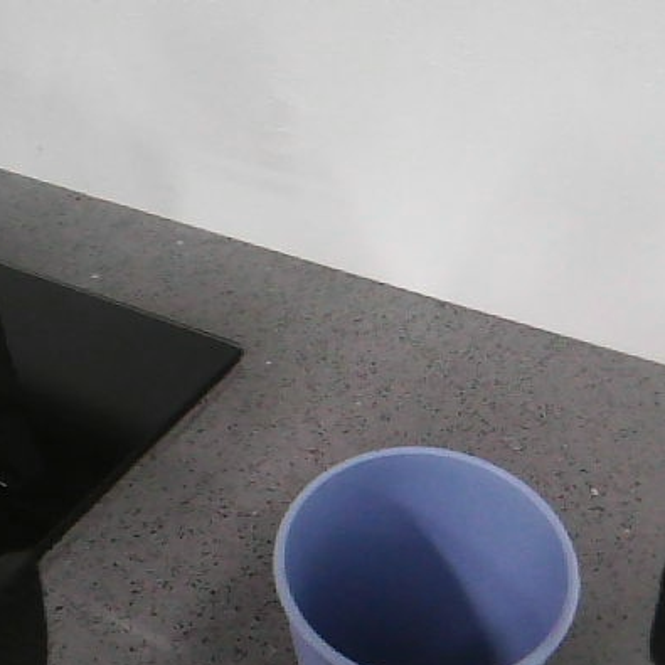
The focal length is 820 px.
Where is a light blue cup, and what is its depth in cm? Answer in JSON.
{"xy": [428, 571], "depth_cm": 28.2}
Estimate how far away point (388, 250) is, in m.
0.510
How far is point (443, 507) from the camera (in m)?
0.267
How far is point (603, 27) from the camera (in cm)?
38.4
